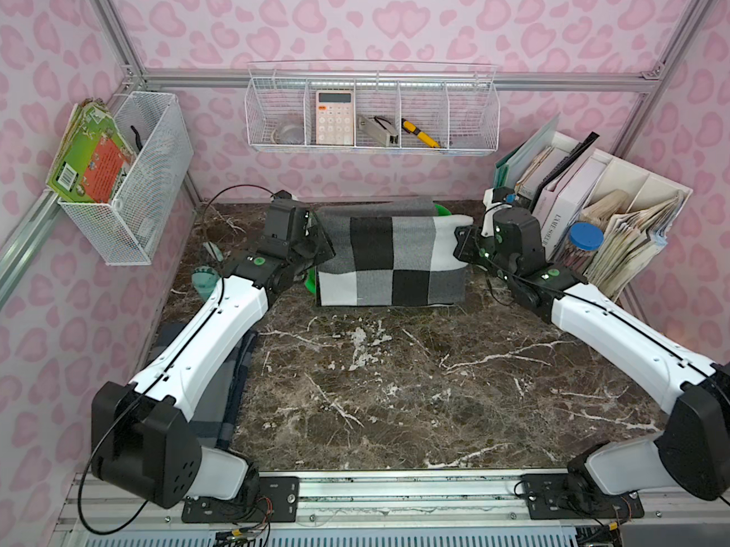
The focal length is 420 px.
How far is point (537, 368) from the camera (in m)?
0.91
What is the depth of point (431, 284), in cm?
87.1
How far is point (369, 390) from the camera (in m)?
0.88
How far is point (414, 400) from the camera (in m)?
0.86
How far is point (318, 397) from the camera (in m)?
0.87
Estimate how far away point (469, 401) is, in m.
0.86
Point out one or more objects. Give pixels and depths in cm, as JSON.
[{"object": "pink white calculator", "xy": [330, 129], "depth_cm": 97.0}, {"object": "green binder folder", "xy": [513, 164], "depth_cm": 86.0}]
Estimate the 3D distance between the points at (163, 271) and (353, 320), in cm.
53.6
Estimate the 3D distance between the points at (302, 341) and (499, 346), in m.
0.45
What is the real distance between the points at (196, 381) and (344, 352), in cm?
50.8
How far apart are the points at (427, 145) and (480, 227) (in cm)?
32.5
